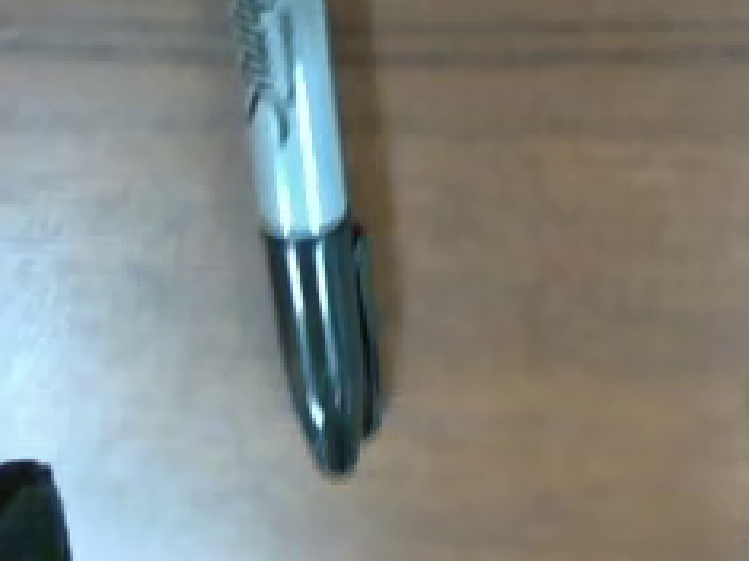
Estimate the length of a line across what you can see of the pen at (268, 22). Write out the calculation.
Physical span ≈ 1.1 cm
Opposite edges: (234, 27), (322, 15)
Apparent span = sqrt((322 - 234)^2 + (27 - 15)^2) = 89 px
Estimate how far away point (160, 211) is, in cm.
15.6
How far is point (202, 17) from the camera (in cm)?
14.0
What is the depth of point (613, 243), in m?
0.15
